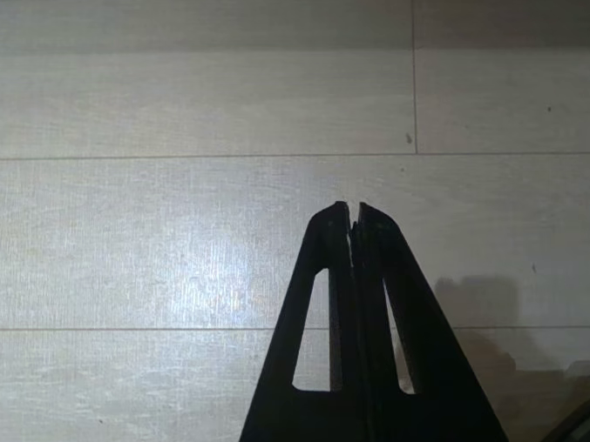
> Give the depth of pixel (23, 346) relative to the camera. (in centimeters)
63.4
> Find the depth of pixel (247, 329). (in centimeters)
62.6
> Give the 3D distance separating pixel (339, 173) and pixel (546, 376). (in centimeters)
32.1
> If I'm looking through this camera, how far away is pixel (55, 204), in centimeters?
65.5
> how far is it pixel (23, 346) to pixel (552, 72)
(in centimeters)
68.1
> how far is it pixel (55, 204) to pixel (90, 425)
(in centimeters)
25.3
